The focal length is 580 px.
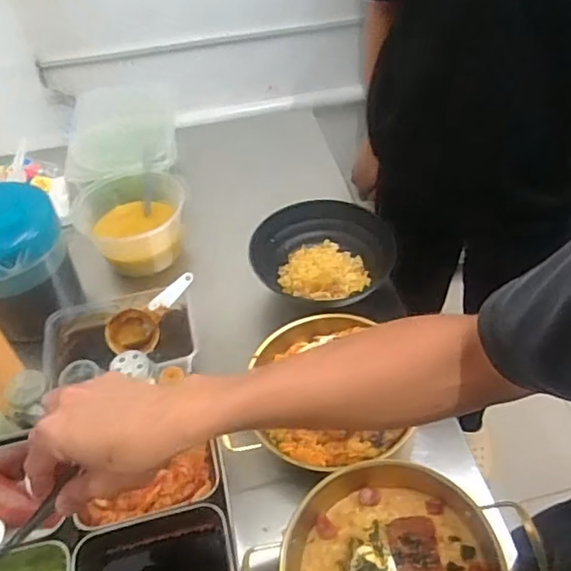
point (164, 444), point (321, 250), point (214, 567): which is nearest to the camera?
point (164, 444)

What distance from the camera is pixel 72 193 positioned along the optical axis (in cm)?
84.5

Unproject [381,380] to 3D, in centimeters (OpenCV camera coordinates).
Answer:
(6.7, 6.6, 39.7)

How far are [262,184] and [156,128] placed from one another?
0.618 ft

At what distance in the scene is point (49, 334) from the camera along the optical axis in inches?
26.57

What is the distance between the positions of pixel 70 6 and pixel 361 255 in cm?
125.2

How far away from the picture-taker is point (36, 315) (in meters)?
0.725

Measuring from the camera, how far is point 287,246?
0.774 m

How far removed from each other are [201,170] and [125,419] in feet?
2.035

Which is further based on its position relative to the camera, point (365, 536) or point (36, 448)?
point (365, 536)

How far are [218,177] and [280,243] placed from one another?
0.236 metres

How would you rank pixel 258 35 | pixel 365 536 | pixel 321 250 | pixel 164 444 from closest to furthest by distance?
pixel 164 444 → pixel 365 536 → pixel 321 250 → pixel 258 35

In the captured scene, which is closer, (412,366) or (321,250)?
(412,366)

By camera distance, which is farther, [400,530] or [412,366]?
[400,530]

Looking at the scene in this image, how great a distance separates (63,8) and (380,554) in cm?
158.8

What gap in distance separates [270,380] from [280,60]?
1502mm

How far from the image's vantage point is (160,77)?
5.495 feet

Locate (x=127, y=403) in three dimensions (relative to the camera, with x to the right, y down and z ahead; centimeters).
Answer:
(-10.5, 7.9, 39.0)

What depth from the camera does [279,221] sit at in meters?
0.764

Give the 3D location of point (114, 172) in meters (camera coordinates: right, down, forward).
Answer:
(-0.240, -0.159, 0.823)

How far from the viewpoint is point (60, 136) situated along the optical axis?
1716 mm

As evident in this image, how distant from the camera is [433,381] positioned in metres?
0.396

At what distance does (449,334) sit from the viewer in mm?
401
